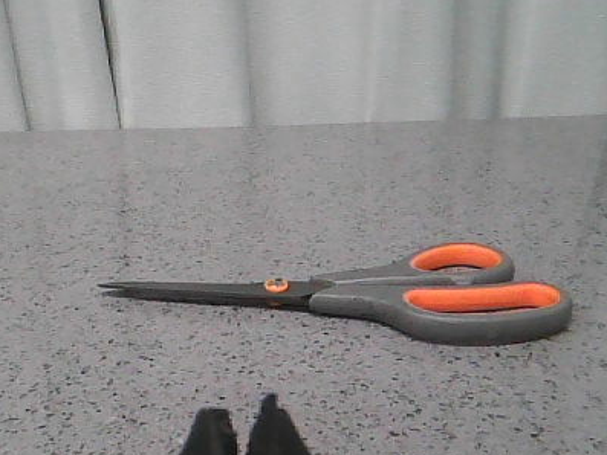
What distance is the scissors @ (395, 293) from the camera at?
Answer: About 32.3 centimetres.
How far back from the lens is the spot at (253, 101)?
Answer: About 61.8 centimetres.
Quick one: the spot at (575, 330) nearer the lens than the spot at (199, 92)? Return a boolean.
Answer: True
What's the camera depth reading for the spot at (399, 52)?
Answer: About 59.3 centimetres.
